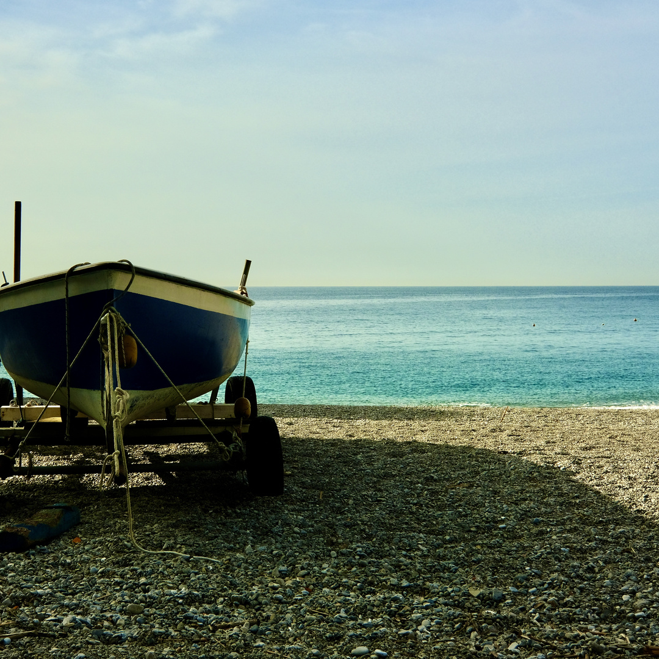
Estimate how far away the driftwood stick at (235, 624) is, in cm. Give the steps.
Opposite edges: (209, 628), (256, 621)
True span: about 24.2 cm
Span in the image = sqrt((256 - 209)^2 + (628 - 621)^2) = 48 px
Focal length: about 620 px
Distance from the camera = focal length * true span / span in the image = 620 * 24.2 / 48 = 312.6 cm
